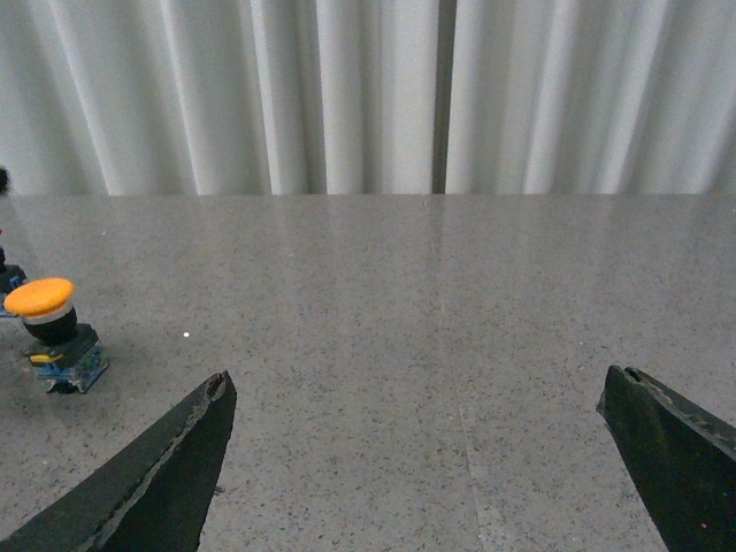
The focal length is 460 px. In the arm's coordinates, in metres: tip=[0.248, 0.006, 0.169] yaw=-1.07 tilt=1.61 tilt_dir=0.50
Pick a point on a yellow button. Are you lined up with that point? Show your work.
Yellow button: at (39, 298)
Spot straight below the gripper: below the image
Gap right in the image: about -0.221 m
Gap up in the image: about 0.171 m
Image right, in the arm's axes = (cos(yaw), sin(yaw)) = (cos(-1.07), sin(-1.07)) = (0.480, -0.877)
Image up, in the arm's axes = (-sin(yaw), cos(yaw)) = (0.877, 0.480)
Move = gap right * image right + gap up * image up = -0.221 * (0.480, -0.877) + 0.171 * (0.877, 0.480) = (0.044, 0.276) m
Target = tip + move = (0.248, 0.006) + (0.044, 0.276) = (0.292, 0.282) m
Distance to move = sqrt(0.044^2 + 0.276^2) = 0.279 m
Lined up (within 0.02 m)? 0.279 >= 0.02, so no
